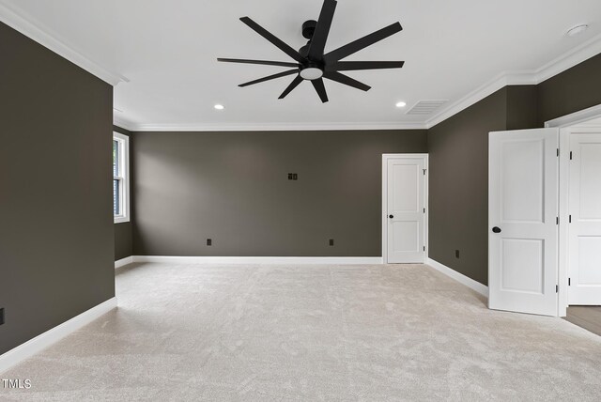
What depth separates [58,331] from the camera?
7.96 ft

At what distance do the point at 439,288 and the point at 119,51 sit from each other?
474cm

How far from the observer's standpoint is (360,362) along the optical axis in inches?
81.7

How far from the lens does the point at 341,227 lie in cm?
526

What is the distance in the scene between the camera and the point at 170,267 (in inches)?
196

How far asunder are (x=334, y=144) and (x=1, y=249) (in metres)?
4.61

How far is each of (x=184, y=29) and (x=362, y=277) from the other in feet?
12.9

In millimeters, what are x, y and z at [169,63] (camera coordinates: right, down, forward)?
(-1388, -1458, 2844)

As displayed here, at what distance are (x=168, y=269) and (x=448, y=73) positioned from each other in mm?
5209

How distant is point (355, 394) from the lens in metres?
1.74

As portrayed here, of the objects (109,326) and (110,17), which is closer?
(110,17)

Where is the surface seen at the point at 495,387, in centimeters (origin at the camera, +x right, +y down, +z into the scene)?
(131, 125, 180)

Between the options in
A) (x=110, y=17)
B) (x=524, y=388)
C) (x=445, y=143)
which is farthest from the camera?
(x=445, y=143)

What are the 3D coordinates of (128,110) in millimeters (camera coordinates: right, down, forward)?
(-2822, -1484, 4395)

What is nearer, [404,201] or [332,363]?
[332,363]

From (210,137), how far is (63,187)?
305cm

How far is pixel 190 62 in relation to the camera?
111 inches

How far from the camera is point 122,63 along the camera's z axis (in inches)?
112

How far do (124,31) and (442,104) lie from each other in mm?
4144

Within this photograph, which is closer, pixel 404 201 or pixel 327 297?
pixel 327 297

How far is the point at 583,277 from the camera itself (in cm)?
315

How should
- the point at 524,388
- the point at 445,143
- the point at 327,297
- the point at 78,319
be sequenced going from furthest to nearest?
the point at 445,143, the point at 327,297, the point at 78,319, the point at 524,388

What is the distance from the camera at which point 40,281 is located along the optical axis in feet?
7.51
